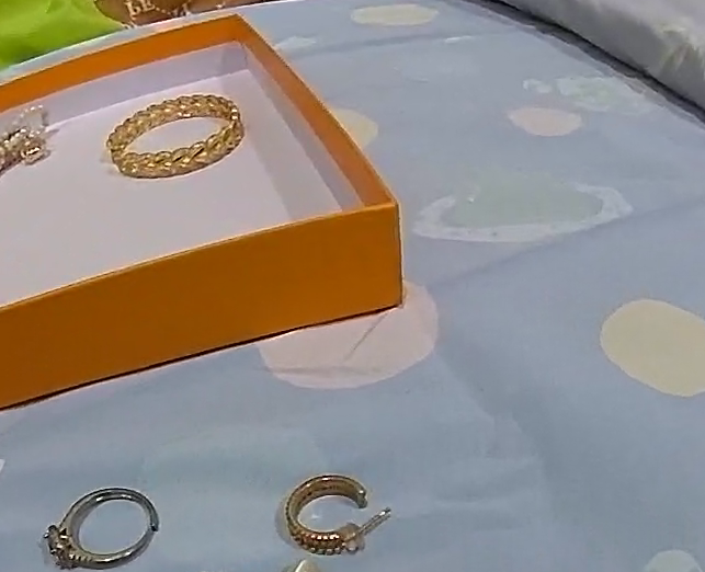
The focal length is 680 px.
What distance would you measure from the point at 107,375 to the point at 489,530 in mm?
103

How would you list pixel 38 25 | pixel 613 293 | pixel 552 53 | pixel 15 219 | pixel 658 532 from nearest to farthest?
pixel 658 532
pixel 613 293
pixel 15 219
pixel 552 53
pixel 38 25

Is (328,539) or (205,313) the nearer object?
(328,539)

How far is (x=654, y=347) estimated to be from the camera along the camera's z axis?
0.552 ft

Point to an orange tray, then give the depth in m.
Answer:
[40,354], 0.157 m

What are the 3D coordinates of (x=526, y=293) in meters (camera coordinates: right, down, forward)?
(0.049, 0.000, 0.186)

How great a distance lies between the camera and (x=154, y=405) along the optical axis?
0.161 metres

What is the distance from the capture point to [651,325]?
17.4cm

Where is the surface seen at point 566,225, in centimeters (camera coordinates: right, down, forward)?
(6.9, -2.2, 21.0)

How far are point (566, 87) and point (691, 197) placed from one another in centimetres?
9.5

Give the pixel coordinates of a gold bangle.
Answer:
(175, 137)

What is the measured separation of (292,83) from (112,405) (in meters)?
0.142

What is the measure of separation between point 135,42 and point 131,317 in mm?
207

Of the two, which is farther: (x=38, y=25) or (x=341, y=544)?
(x=38, y=25)

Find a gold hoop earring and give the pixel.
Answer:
[322, 517]

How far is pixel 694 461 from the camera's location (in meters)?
0.141

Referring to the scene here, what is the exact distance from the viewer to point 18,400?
0.162 metres

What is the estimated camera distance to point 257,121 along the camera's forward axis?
283mm

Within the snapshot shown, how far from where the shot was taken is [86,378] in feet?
0.544

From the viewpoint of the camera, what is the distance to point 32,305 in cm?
14.8

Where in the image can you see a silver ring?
(100, 528)
